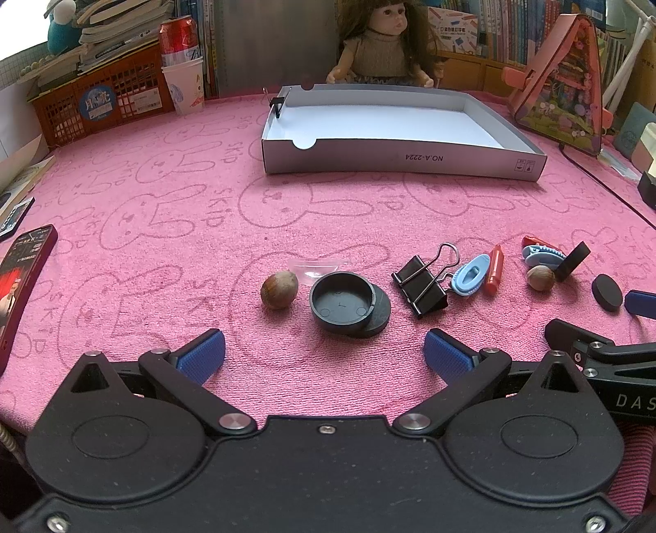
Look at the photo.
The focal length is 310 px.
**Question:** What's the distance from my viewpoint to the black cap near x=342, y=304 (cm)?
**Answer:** about 16.0 cm

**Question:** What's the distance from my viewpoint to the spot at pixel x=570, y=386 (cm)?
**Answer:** about 6.3 cm

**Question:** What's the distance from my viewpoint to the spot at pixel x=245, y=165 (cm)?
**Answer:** about 29.5 cm

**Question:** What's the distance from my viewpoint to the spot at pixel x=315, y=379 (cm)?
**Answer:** about 14.4 cm

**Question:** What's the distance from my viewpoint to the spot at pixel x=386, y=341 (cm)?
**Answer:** about 15.8 cm

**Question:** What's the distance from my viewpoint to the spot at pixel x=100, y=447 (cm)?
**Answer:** about 4.0 cm

